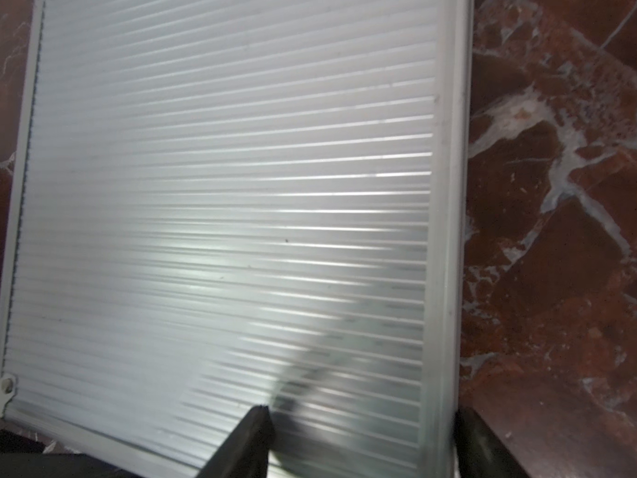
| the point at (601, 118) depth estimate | 5 inches. |
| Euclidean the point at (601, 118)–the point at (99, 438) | 9 inches. |
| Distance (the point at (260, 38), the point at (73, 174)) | 4 inches. |
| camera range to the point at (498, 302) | 5 inches. |
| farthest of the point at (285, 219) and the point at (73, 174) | The point at (73, 174). |
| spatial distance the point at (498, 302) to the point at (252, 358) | 4 inches. |
